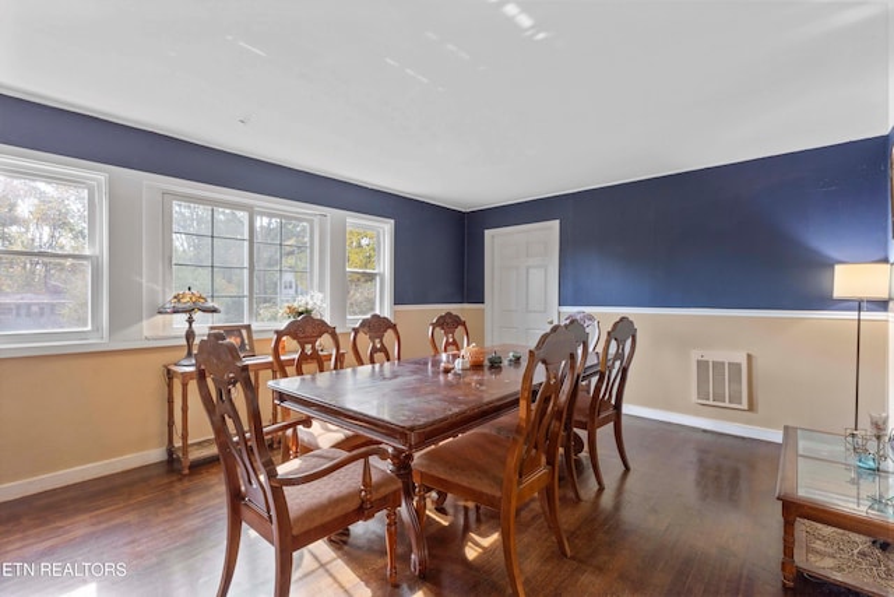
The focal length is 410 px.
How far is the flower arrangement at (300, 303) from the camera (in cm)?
366.6
